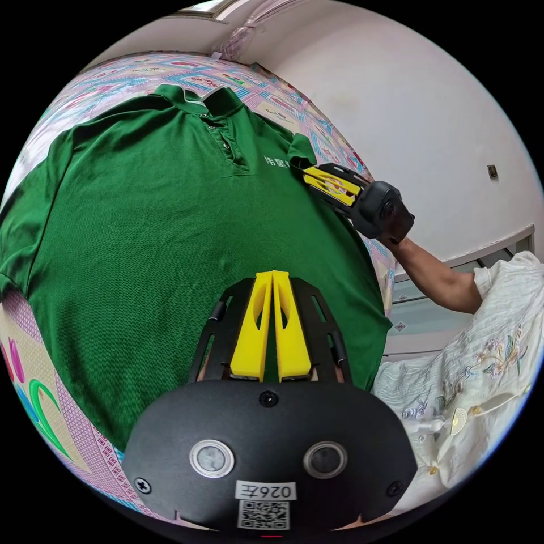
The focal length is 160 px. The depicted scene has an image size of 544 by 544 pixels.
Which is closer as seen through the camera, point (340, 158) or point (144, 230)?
point (144, 230)

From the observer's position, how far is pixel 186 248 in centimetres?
14.1

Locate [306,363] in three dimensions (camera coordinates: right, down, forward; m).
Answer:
(0.015, 0.039, 0.064)

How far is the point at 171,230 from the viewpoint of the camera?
0.135 meters

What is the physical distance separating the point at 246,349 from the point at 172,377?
3.69 inches

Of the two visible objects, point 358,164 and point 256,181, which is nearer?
point 256,181

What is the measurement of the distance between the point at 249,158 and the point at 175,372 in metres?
0.304

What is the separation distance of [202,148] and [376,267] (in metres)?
0.567

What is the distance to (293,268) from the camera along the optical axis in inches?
8.52

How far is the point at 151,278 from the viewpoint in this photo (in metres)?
0.115

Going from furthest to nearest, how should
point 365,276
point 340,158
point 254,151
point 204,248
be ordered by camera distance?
1. point 340,158
2. point 365,276
3. point 254,151
4. point 204,248

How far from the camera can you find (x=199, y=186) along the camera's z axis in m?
0.161

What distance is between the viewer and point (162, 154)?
0.452 feet

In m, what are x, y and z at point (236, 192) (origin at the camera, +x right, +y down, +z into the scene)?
(-0.049, -0.109, 0.190)

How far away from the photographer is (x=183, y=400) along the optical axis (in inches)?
1.61

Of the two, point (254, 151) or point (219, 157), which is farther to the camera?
point (254, 151)

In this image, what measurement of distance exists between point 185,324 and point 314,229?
250mm

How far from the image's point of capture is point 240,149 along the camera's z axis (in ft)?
0.724

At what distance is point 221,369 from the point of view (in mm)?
60

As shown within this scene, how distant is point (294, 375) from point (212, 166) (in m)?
0.244

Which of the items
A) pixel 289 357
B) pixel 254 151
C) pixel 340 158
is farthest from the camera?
pixel 340 158

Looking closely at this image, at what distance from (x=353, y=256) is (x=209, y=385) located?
1.270 ft

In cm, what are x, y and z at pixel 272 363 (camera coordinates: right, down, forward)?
(-0.1, 9.8, 16.2)
